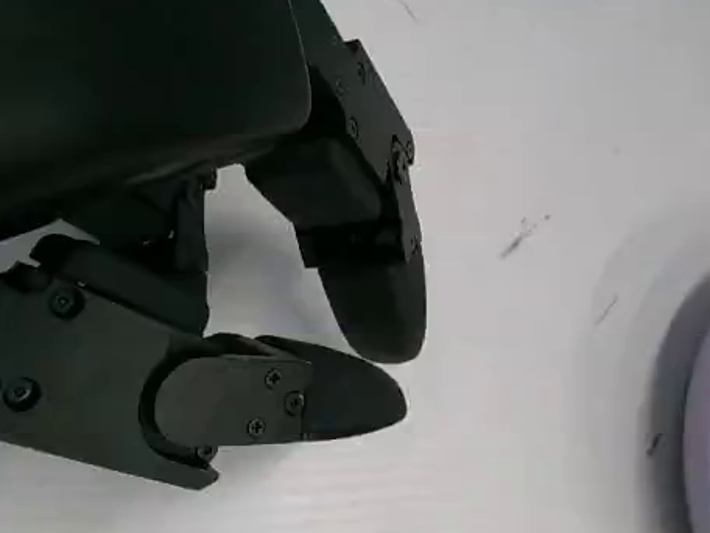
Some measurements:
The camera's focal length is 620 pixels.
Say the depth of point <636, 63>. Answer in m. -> Its depth is about 0.271 m.
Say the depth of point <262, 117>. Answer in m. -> Its depth is about 0.078 m.
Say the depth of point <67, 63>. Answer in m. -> Its depth is about 0.060 m.
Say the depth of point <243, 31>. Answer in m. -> Its depth is about 0.077 m.
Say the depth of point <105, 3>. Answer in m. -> Its depth is about 0.063 m.
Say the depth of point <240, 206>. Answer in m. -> Its depth is about 0.189 m.
